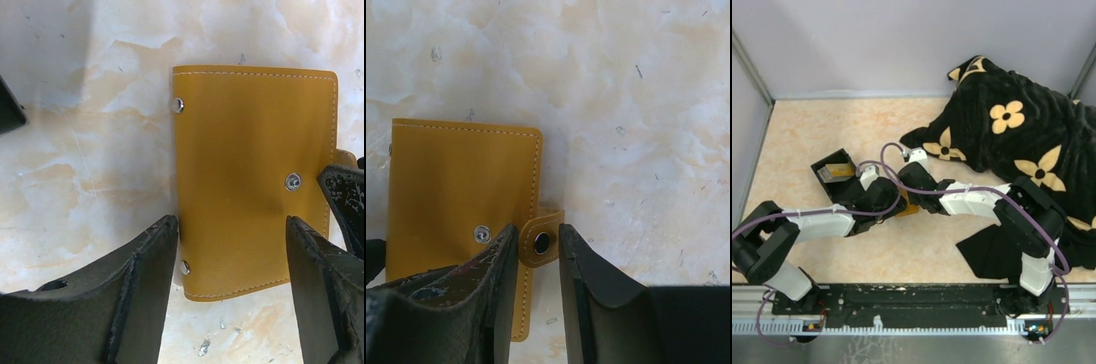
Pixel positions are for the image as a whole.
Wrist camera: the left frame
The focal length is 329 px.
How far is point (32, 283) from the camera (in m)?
0.13
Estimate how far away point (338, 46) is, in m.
0.18
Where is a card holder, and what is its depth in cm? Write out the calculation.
Location: (243, 175)
Edge pixels: (261, 66), (266, 288)
Size in pixels = sqrt((266 - 261)**2 + (288 - 66)**2) = 222 px
Physical size ~ 10.9 cm
Distance = focal length * physical size / size in pixels = 329 * 10.9 / 222 = 16.2 cm
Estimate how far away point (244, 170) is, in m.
0.15
